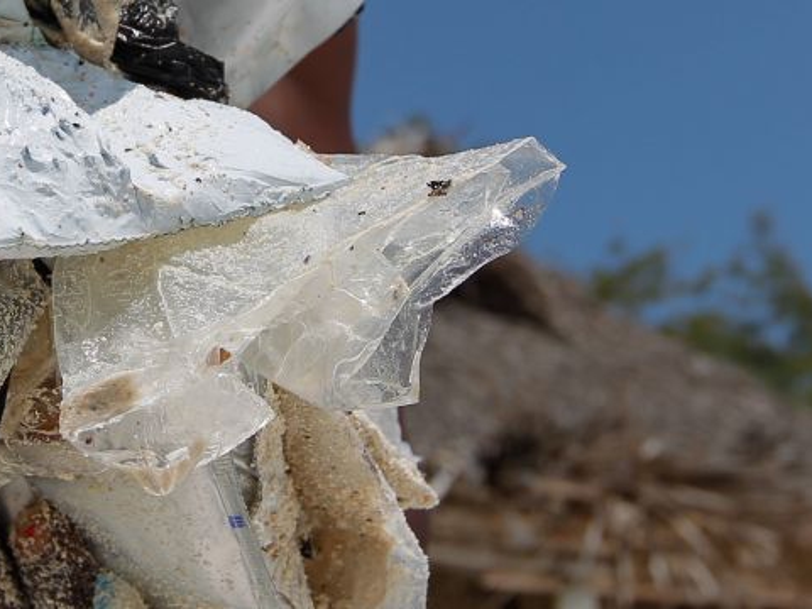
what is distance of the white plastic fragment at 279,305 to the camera 32.6 inches
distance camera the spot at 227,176 32.4 inches
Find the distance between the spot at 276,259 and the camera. 32.7 inches
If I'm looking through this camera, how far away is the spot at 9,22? 34.2 inches
